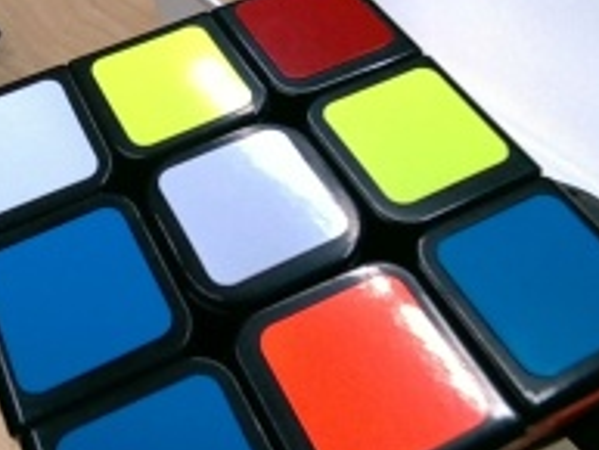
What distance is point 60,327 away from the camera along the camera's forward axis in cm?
6.6

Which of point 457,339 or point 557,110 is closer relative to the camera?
point 457,339

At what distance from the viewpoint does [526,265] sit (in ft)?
0.25

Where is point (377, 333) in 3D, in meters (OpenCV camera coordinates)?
(0.007, 0.011, 0.070)

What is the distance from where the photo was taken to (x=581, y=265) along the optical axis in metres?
0.08

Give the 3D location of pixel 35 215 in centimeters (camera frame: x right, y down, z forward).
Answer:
(-3.0, -0.1, 7.2)

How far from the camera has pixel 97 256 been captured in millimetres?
71

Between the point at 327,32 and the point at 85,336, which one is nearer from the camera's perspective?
the point at 85,336

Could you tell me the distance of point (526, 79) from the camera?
0.35 m

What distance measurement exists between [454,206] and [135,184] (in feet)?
0.12

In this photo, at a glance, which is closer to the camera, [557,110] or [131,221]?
[131,221]

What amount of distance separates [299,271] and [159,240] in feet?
0.05

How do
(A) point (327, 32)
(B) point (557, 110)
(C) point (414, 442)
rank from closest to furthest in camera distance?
(C) point (414, 442) < (A) point (327, 32) < (B) point (557, 110)

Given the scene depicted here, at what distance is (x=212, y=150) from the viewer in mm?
79

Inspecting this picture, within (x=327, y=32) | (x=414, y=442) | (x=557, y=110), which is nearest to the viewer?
(x=414, y=442)

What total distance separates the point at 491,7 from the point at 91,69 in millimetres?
299

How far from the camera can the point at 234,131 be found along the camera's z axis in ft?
0.27

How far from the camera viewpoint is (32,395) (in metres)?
0.06

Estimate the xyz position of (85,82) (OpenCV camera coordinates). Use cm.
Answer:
(-2.7, -1.8, 8.3)

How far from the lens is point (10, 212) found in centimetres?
7.2
